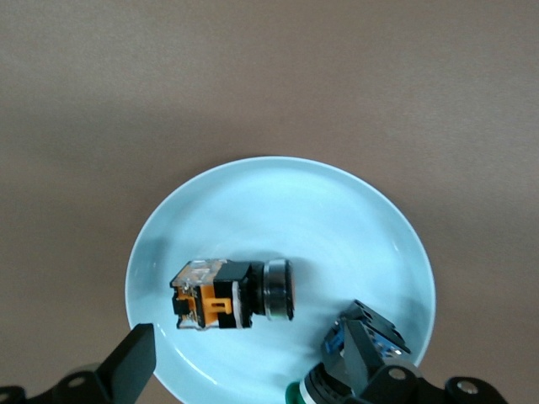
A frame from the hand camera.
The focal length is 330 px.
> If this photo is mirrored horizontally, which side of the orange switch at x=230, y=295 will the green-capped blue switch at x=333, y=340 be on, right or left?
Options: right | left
left
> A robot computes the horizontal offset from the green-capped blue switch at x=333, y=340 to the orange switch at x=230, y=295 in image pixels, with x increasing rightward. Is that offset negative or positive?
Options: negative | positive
negative
